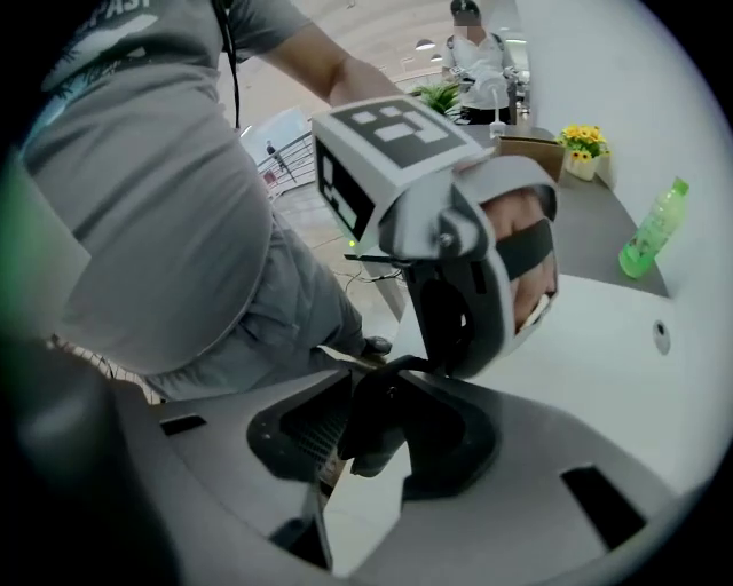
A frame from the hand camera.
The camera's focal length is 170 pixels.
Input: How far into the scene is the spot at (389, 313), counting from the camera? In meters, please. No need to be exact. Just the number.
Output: 1.12
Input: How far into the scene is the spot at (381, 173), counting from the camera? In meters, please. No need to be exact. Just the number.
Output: 0.07
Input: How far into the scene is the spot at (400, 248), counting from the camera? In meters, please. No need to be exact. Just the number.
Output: 0.09
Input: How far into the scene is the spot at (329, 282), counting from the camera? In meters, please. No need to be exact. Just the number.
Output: 0.41
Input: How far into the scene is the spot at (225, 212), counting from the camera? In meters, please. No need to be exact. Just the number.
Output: 0.14
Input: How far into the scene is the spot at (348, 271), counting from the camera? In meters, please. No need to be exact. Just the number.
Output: 1.47
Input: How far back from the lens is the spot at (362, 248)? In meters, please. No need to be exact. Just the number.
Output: 0.14
